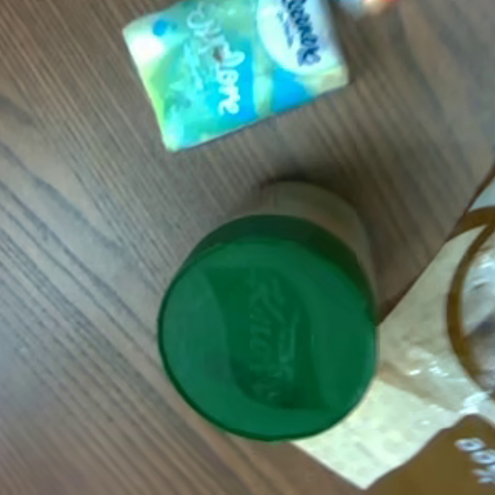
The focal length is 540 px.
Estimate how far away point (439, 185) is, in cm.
22.0
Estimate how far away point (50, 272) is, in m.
0.27
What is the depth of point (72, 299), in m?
0.27
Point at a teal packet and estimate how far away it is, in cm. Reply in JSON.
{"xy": [237, 55], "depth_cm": 19.5}
